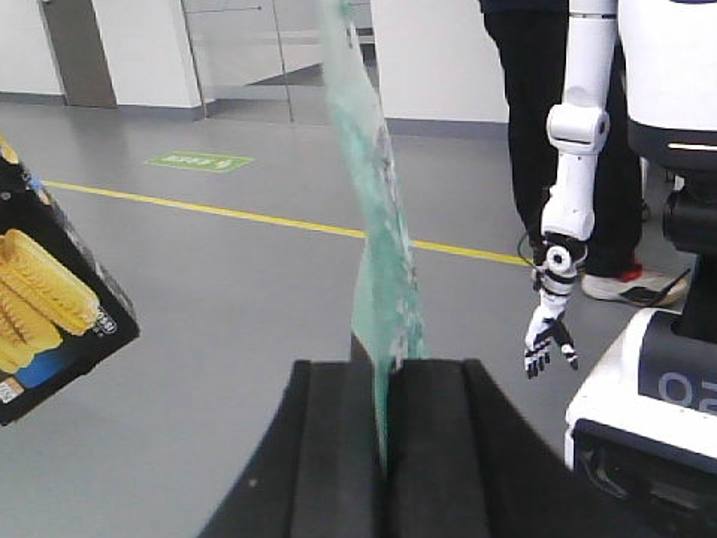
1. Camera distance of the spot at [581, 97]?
About 126.7 centimetres from the camera.
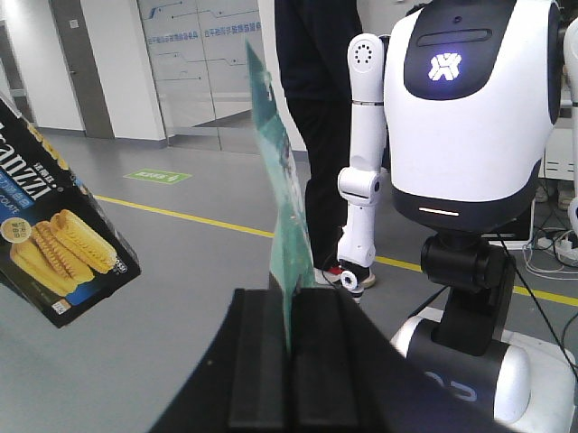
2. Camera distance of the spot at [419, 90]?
About 81.2 centimetres from the camera.
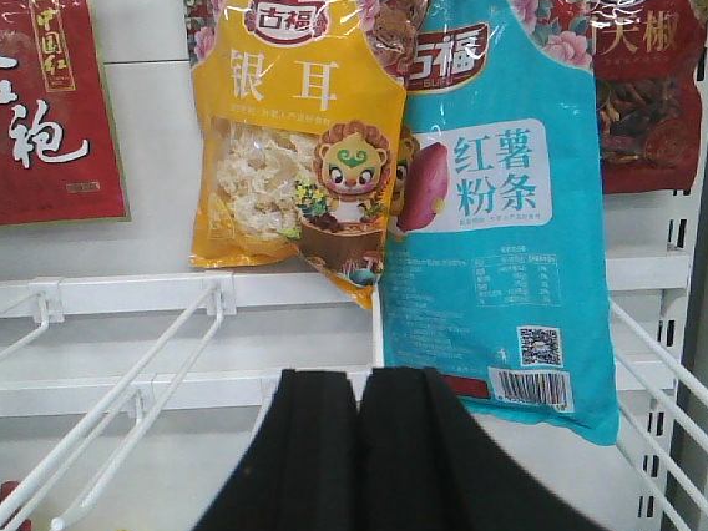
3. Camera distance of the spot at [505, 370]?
About 45.8 centimetres from the camera.
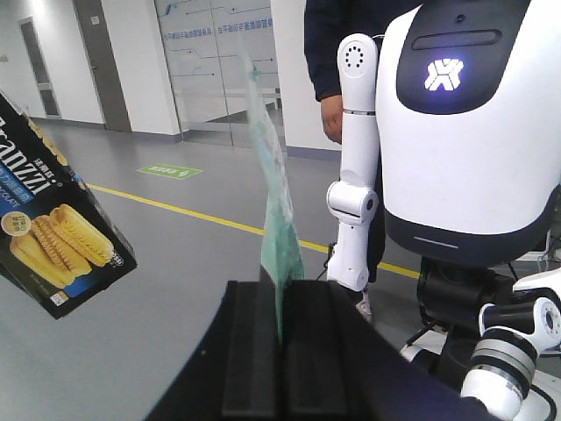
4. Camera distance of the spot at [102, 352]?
About 180.4 centimetres from the camera.
